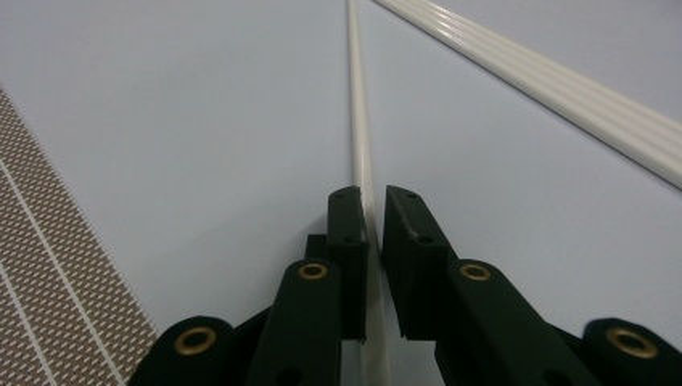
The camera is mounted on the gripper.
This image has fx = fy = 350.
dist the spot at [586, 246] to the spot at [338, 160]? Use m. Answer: About 0.089 m apart.
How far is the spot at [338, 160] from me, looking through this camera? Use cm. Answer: Roughly 13.3 cm.
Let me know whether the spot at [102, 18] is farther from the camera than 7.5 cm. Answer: yes
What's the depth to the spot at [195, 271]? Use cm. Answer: About 10.9 cm from the camera.
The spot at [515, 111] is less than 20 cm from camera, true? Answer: yes
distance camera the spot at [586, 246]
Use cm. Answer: Estimated at 11.4 cm.
